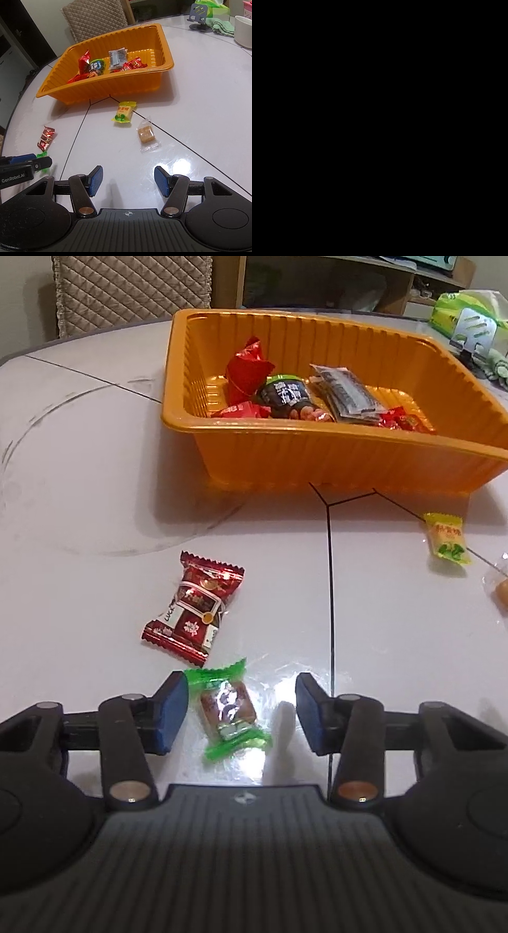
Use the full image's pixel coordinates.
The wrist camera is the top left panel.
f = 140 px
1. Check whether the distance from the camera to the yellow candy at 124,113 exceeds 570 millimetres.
nope
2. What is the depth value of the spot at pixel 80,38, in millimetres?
962 millimetres
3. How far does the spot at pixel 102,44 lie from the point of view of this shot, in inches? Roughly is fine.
14 inches
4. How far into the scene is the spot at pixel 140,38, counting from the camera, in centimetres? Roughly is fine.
33 centimetres
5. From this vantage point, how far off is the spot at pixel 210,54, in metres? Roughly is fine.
0.28 metres
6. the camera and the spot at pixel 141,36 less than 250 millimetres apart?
nope
